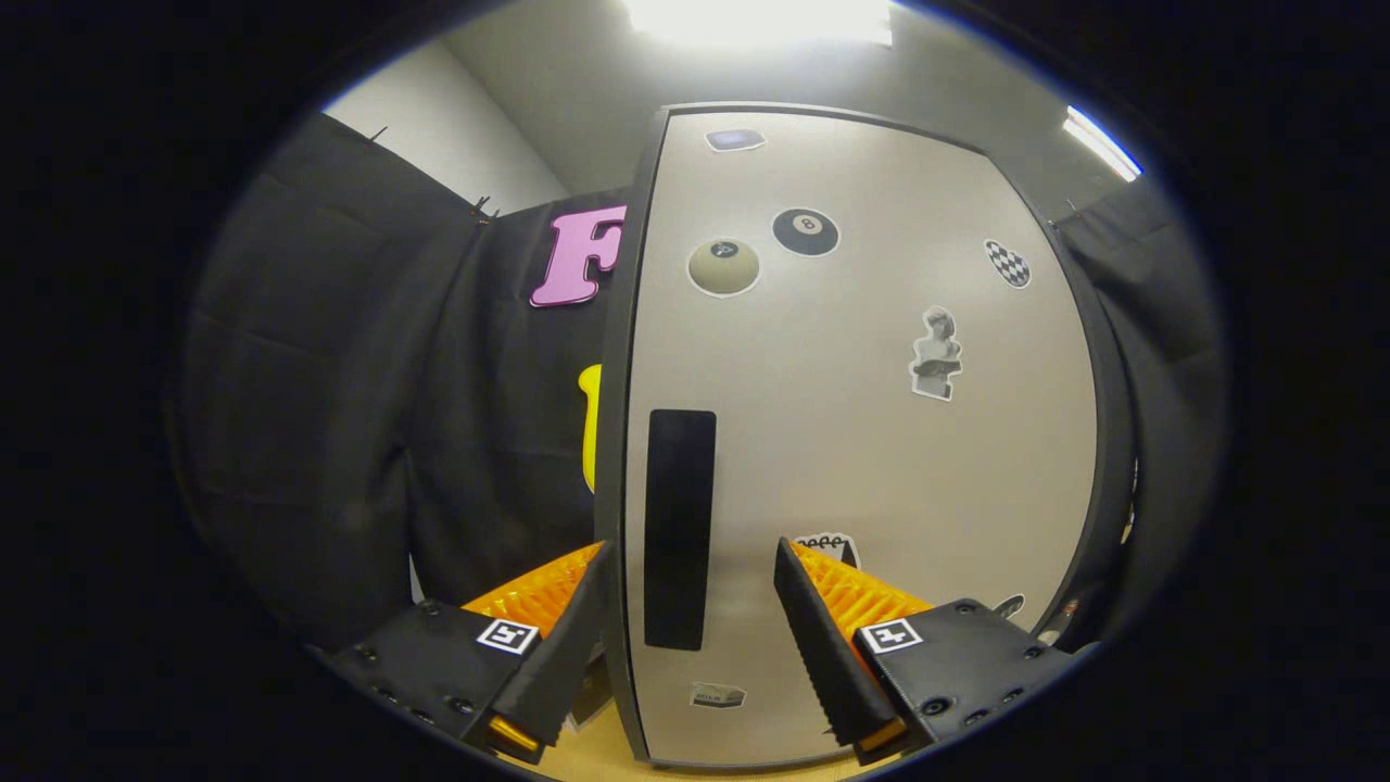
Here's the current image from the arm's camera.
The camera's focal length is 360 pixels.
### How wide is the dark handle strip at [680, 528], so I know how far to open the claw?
3.3 centimetres

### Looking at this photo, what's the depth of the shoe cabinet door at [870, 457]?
16.6 centimetres

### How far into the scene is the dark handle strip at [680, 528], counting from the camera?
16.5 centimetres

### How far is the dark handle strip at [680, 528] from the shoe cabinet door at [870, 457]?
10.4 centimetres

